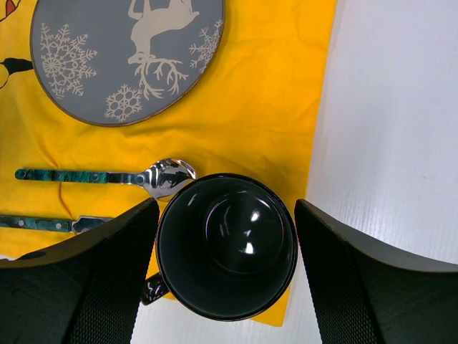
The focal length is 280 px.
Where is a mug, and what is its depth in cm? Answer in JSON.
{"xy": [226, 241], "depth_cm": 24.8}
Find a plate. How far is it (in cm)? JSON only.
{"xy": [115, 62], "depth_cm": 28.9}
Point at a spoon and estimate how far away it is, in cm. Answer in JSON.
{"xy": [169, 175], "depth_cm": 25.8}
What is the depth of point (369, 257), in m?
0.075
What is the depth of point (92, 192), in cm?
28.3
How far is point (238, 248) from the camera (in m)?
0.246
